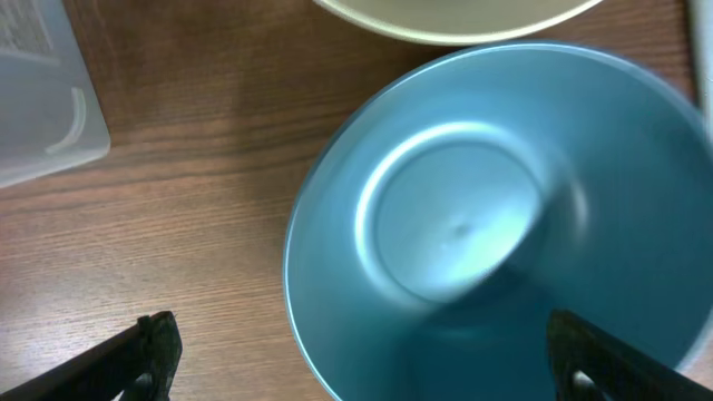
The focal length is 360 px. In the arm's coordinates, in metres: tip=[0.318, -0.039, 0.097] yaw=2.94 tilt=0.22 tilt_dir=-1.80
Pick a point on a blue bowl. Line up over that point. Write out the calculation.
Blue bowl: pixel (506, 198)
Going straight down, the gripper lands at: (352, 228)
Error right in the picture ≈ 0.083 m
Error up in the picture ≈ 0.014 m
Picture right, in the arm's axes = (cos(yaw), sin(yaw)) = (cos(2.94), sin(2.94)) = (-0.980, 0.200)
Picture up, in the arm's axes = (-sin(yaw), cos(yaw)) = (-0.200, -0.980)
Move = error right × picture right + error up × picture up = 0.083 × (-0.980, 0.200) + 0.014 × (-0.200, -0.980) = (-0.084, 0.003) m
Goal = tip + move = (0.318, -0.039) + (-0.084, 0.003) = (0.234, -0.036) m
Distance to move = √((-0.084)² + 0.003²) = 0.084 m
Already lined up (within 0.02 m)? 0.084 ≥ 0.02, so no
